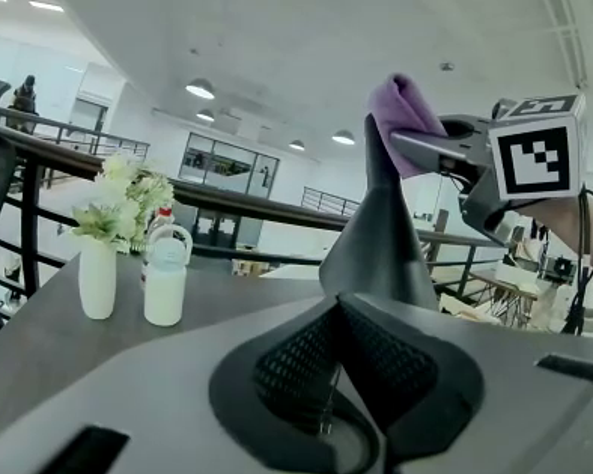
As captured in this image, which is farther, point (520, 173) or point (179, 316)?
point (179, 316)

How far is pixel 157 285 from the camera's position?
45.7cm

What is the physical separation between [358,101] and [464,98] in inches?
86.33

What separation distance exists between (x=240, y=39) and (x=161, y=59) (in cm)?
186.7

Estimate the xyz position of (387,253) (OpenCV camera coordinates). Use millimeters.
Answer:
(93, 20, 226)

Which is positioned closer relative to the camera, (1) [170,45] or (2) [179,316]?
(2) [179,316]

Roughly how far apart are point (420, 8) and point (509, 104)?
3147 mm

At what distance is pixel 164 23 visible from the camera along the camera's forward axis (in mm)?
2523

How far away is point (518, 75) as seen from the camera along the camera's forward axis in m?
1.832

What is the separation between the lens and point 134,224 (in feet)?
1.236

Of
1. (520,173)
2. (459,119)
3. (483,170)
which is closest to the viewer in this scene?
(520,173)

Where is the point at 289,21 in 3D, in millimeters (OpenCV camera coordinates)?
(-252, -3138, 2449)

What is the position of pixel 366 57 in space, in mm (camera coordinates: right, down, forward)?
(1051, -2864, 2790)

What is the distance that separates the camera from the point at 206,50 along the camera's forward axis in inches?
131.19

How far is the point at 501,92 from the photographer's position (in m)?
2.327

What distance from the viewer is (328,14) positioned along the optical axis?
213.5 cm

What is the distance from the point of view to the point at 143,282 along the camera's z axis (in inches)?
21.72

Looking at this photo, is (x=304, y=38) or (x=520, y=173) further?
(x=304, y=38)

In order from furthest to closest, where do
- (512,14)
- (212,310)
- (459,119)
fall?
(512,14), (212,310), (459,119)

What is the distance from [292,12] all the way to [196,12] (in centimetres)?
156.3

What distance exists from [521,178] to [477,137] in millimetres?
70

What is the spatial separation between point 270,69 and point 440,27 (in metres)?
3.275

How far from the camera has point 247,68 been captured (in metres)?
3.866
